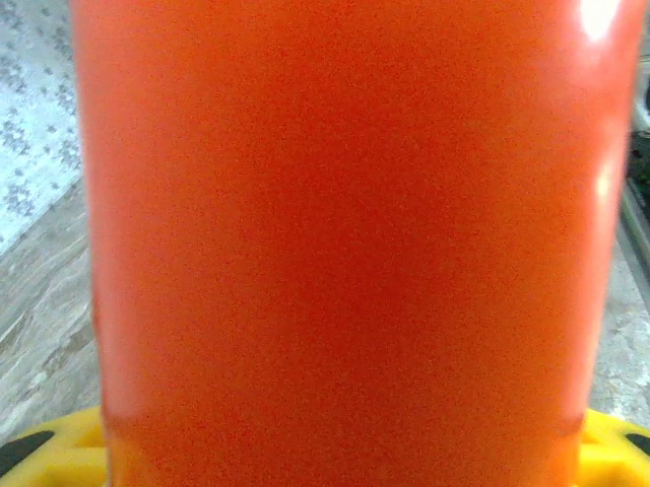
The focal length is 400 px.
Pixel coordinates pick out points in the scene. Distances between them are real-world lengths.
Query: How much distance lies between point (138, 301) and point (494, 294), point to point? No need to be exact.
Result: My estimate is 5 centimeters.
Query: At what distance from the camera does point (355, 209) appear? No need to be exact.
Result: 5 centimeters, roughly.
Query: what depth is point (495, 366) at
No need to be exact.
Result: It's 5 centimeters away.
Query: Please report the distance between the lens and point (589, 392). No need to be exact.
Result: The depth is 27 centimeters.
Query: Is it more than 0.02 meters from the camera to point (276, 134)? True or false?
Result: true
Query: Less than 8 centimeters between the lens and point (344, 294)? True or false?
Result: true
